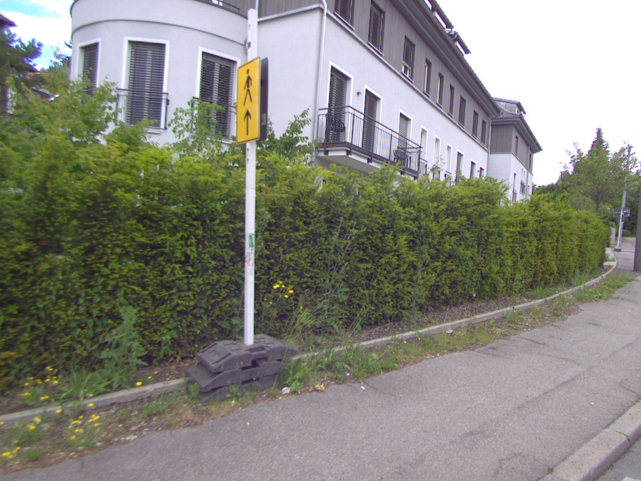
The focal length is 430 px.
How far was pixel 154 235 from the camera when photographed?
396 cm

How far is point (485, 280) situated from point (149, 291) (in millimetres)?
5371

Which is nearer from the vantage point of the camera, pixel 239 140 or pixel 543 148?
pixel 239 140

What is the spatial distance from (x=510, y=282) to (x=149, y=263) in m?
6.32

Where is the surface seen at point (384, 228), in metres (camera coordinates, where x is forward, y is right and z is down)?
(5.61, 0.85, -0.15)

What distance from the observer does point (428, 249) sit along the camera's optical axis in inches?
235

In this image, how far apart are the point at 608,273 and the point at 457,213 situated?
29.3 feet

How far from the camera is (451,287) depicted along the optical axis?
6631 mm

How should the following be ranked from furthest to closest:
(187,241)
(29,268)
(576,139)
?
(576,139), (187,241), (29,268)

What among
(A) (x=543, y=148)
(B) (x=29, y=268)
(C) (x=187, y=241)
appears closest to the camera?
(B) (x=29, y=268)

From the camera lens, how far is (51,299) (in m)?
3.42

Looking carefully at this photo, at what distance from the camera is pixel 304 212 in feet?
15.9

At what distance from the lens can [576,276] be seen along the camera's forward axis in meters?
10.8

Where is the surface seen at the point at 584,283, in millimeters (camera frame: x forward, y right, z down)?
(9947, 6273, 984)

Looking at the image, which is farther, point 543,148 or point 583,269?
point 543,148

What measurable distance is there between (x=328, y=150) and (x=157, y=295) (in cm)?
874

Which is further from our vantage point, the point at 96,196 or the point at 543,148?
the point at 543,148

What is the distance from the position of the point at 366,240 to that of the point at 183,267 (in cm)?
226

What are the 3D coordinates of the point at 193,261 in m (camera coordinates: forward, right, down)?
(4.20, -1.20, 0.19)

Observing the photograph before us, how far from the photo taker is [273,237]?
15.3 feet

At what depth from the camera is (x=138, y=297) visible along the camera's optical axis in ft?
12.9

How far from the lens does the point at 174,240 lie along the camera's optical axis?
3982 millimetres

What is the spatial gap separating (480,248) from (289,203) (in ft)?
12.5
